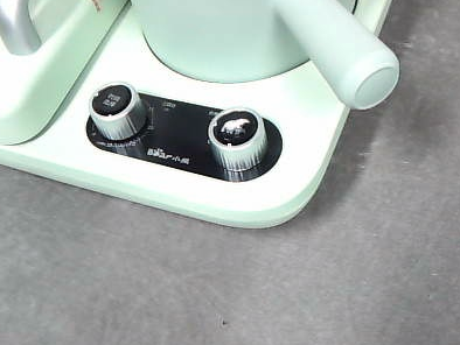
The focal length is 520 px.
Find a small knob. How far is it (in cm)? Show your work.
Location: (118, 108)
Opposite edges: (103, 88), (132, 136)
Apparent size = √((132 − 103)² + (136 − 88)²) = 56 px
Physical size ≈ 3.6 cm
Distance from the camera = focal length × physical size / apparent size = 520 × 3.6 / 56 = 33.4 cm
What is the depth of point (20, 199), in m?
0.410
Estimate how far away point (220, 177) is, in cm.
31.5
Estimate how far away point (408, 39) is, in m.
0.403
